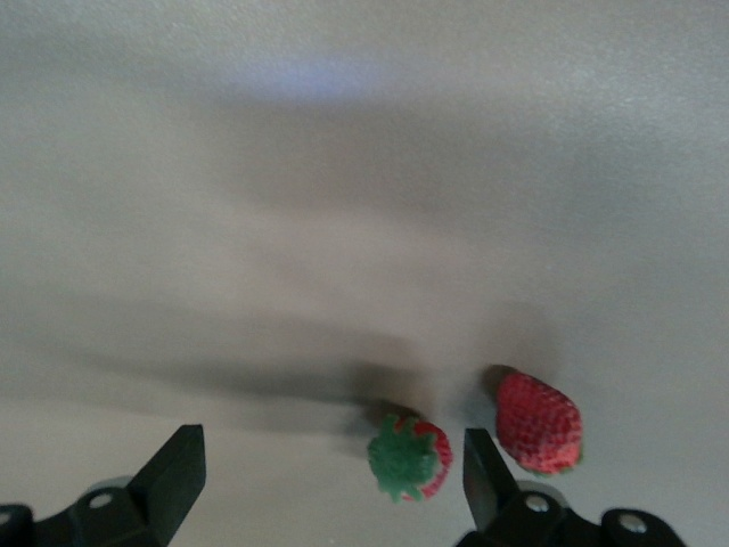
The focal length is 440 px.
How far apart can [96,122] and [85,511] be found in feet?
0.334

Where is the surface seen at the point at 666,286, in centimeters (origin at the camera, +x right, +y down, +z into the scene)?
(10.7, 0.4, 15.6)

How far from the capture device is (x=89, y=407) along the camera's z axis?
0.167 metres

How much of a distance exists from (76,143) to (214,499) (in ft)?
0.499

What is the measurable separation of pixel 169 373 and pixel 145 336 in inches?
0.67

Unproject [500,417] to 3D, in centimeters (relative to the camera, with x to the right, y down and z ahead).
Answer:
(4.9, 5.3, 16.3)

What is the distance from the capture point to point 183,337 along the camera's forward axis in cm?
15.6

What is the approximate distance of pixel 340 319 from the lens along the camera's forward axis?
156mm

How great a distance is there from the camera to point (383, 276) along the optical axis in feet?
0.490

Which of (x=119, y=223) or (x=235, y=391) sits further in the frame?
(x=235, y=391)

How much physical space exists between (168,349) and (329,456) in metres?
0.079

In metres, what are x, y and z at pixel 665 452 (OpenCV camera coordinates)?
(0.131, 0.078, 0.191)

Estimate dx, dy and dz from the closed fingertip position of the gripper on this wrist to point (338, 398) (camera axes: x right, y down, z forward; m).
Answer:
(0.000, -0.012, 0.007)

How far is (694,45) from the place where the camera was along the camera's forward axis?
0.405 feet

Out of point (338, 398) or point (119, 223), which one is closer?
point (119, 223)

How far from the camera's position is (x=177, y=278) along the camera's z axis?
14.6cm

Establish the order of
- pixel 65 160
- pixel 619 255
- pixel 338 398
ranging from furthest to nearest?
1. pixel 338 398
2. pixel 619 255
3. pixel 65 160

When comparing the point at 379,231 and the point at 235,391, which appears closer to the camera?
the point at 379,231

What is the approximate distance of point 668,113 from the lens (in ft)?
0.430

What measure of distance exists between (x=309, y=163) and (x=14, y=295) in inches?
4.32

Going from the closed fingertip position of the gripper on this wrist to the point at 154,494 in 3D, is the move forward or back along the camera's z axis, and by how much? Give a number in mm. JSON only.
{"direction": "back", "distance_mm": 50}

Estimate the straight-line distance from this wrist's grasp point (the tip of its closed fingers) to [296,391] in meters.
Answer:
0.023

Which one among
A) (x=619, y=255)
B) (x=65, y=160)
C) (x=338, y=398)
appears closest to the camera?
(x=65, y=160)

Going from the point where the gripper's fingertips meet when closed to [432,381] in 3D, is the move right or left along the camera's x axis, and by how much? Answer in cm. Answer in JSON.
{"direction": "right", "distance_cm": 3.6}

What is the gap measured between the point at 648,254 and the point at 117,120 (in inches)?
6.86

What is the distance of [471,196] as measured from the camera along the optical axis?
5.48 inches

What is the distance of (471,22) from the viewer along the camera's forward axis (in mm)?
119
